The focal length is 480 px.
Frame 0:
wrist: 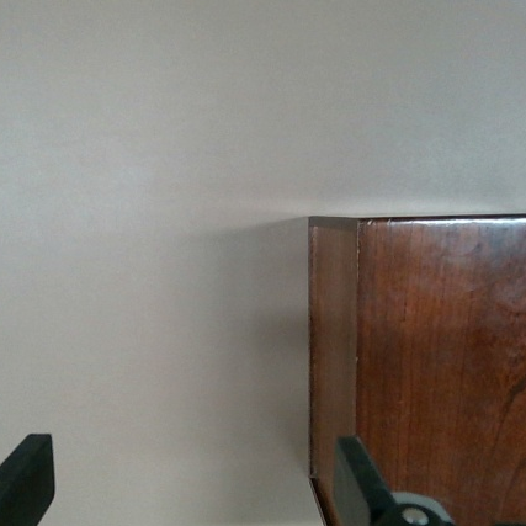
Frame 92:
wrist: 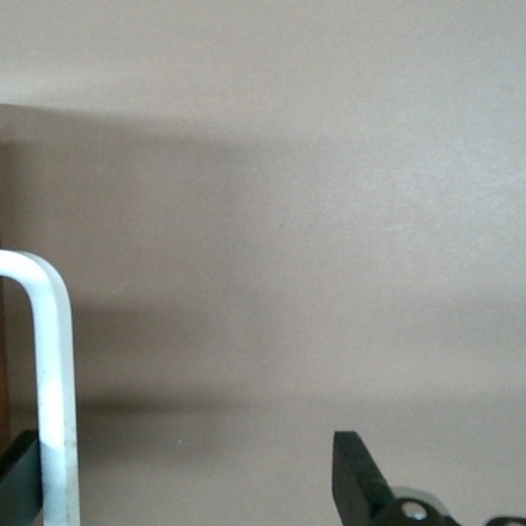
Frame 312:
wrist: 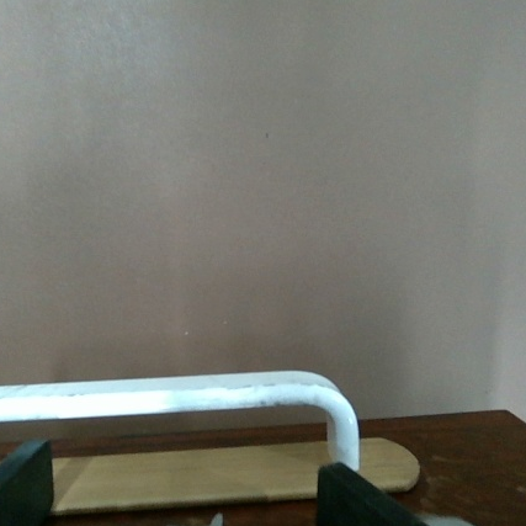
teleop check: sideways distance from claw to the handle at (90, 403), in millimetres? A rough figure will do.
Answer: left 33 millimeters
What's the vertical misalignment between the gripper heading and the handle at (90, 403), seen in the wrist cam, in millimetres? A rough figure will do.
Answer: up 23 millimeters
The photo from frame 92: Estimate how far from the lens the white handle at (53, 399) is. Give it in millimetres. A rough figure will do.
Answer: 137 millimeters
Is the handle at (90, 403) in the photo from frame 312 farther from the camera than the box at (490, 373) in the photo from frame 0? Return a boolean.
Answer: false
